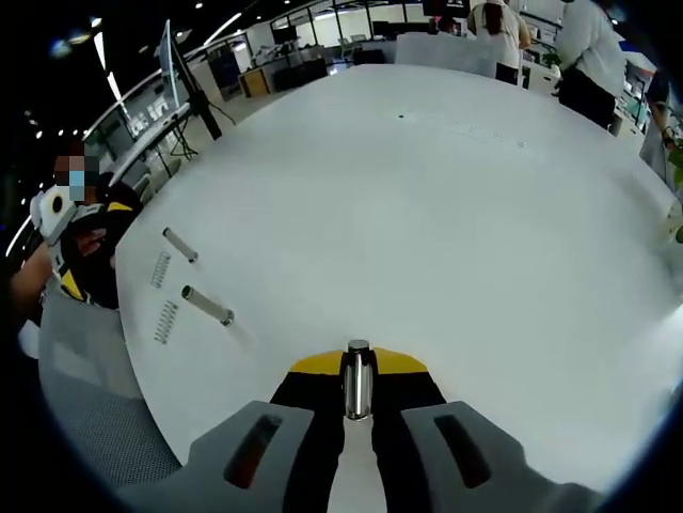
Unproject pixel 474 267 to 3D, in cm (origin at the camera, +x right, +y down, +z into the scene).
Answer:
(10.4, 1.2, 17.2)

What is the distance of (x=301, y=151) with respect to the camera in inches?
13.13

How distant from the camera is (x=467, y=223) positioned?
0.648 ft

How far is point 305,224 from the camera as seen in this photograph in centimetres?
23.4

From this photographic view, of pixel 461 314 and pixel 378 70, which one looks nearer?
pixel 461 314

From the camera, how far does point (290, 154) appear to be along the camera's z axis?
1.100ft

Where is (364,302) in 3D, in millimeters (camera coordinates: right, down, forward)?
(10, 39, 174)

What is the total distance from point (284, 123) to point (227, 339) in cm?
46.3

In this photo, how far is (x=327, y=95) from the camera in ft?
1.71

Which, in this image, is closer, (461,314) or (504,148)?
(461,314)

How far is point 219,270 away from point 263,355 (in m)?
0.12

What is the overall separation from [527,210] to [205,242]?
397mm

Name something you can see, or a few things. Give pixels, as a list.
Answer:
- smooth cylindrical metal pin (354, 394)

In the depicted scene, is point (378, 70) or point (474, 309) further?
point (378, 70)

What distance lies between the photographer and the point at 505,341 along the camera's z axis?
132mm

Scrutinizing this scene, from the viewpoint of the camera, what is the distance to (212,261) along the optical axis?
0.762ft

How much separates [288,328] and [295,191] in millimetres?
172

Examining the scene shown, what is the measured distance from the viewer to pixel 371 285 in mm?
181
